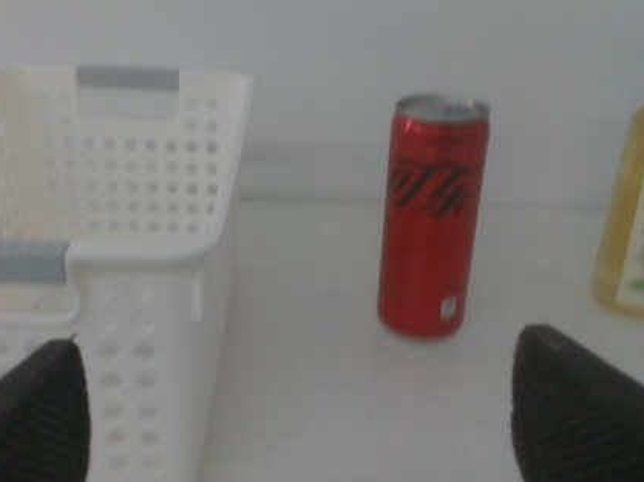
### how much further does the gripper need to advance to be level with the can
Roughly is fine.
About 27 cm

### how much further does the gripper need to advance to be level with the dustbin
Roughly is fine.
About 38 cm

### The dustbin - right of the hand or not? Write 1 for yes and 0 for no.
0

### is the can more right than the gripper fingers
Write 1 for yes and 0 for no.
1

